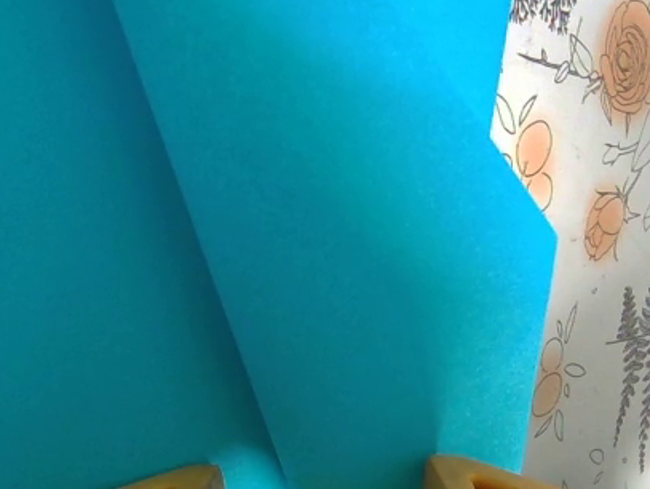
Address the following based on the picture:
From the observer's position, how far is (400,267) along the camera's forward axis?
0.282 ft

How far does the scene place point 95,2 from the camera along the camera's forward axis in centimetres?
7.0

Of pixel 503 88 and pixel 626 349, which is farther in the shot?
pixel 626 349

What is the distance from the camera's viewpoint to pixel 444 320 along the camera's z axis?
0.298 ft

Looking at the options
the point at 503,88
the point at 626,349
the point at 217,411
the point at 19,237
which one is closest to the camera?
the point at 19,237

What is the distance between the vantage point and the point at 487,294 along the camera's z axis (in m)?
0.093

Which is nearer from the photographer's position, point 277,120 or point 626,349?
point 277,120

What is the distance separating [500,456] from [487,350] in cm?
2.1

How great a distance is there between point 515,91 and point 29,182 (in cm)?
9.2

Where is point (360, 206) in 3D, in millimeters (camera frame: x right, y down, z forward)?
(5, -5, 82)

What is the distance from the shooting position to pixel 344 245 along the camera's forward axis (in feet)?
0.272

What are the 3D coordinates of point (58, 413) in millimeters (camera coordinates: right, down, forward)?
(-33, 21, 76)

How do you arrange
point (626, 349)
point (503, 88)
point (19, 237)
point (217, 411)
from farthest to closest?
1. point (626, 349)
2. point (503, 88)
3. point (217, 411)
4. point (19, 237)

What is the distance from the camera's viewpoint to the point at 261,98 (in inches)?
2.93

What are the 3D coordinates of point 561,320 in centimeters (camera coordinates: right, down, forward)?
(5.7, 1.8, 15.2)

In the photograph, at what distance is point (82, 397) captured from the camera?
7.8 cm

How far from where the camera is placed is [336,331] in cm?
8.7

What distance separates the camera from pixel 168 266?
0.269ft

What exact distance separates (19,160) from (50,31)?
0.015 meters

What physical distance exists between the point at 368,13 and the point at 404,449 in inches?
2.45

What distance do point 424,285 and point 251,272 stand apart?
0.024 metres

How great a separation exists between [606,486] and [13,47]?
191mm
